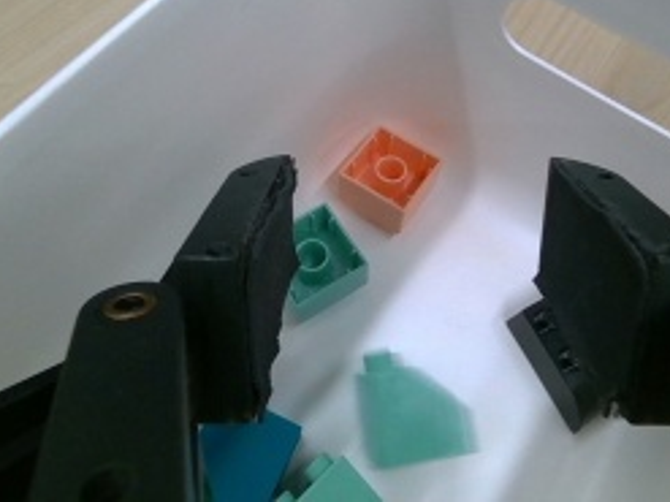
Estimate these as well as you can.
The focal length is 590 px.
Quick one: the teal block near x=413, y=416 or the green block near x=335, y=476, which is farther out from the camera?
The teal block is deeper.
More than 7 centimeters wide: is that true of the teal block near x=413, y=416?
no
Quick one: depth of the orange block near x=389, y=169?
Roughly 25 centimeters from the viewpoint.
